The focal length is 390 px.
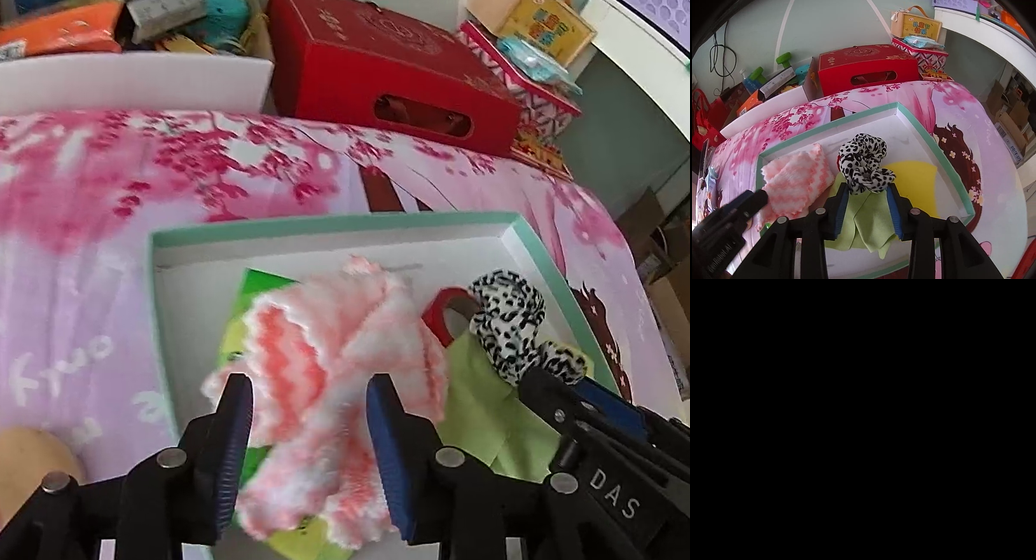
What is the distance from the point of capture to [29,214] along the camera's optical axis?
18.3cm

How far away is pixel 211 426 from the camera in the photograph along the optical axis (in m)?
0.087

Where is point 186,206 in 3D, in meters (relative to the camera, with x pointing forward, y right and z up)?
(0.232, -0.100, 0.048)

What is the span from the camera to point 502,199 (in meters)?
0.372

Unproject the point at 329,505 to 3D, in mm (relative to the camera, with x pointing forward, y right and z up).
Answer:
(137, -4, -89)

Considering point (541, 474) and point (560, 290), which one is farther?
point (560, 290)

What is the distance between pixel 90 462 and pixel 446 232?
276mm

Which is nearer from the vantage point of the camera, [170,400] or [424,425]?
[424,425]

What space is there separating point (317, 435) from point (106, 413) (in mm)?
107

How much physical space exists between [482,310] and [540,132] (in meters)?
0.569

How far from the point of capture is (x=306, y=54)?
0.351 meters

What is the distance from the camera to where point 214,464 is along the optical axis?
2.89 inches

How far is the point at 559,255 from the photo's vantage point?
358mm

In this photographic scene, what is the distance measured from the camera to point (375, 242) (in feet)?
0.872

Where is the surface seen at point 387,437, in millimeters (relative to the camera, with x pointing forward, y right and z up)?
(92, 11, -39)

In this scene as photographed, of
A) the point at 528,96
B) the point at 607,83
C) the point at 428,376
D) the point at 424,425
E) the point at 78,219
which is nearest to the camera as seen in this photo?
the point at 424,425

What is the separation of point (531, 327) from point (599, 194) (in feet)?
4.550

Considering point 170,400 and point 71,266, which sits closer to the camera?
point 170,400

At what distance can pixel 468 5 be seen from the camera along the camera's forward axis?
0.562 meters

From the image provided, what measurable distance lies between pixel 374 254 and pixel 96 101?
0.269 meters

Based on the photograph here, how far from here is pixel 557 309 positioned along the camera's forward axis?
0.297 meters

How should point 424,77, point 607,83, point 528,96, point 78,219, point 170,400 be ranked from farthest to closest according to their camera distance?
point 607,83 → point 528,96 → point 424,77 → point 78,219 → point 170,400

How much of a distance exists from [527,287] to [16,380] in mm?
279
